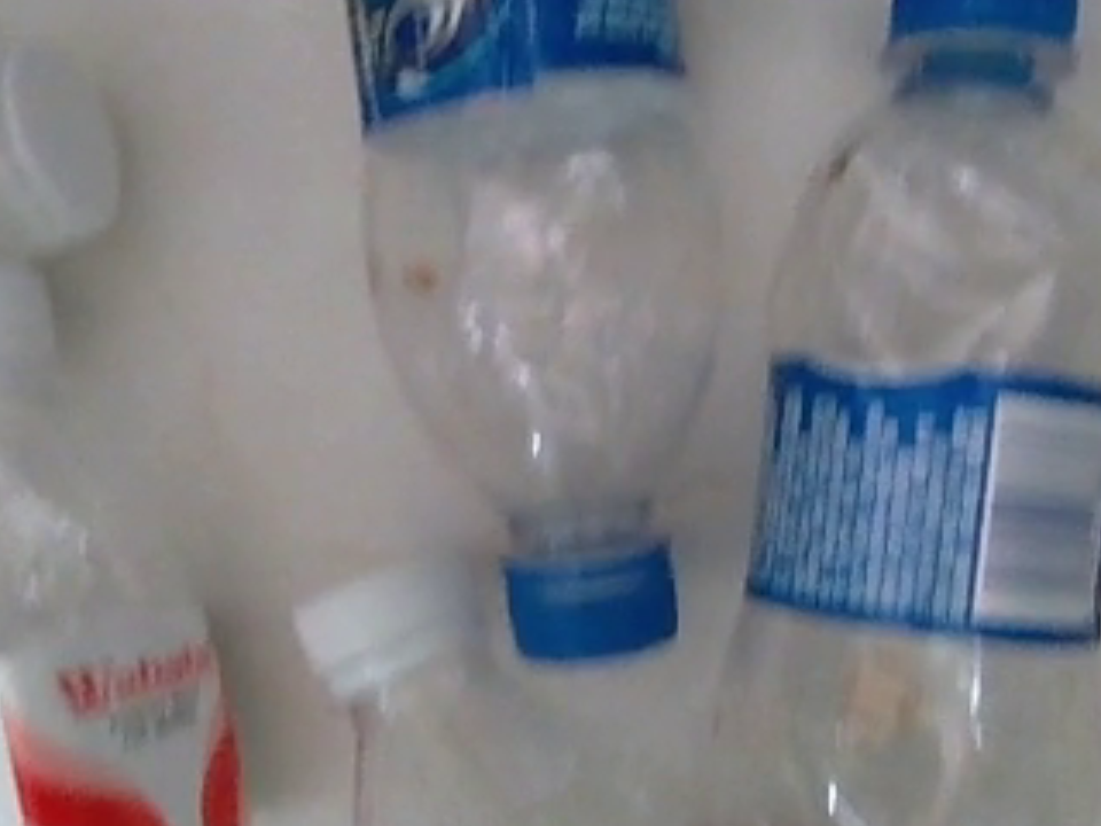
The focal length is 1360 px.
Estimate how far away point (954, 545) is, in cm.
20.2
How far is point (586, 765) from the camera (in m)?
0.252
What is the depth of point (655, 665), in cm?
26.9
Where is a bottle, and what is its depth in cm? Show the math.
Position in the image: (545, 246)
Opposite edges: (370, 152), (681, 118)
Span in the image = √((681 − 370)² + (152 − 118)²) = 313 px
True span ≈ 5.2 cm
Depth = focal length × true span ÷ span in the image = 1360 × 5.2 ÷ 313 = 22.6 cm
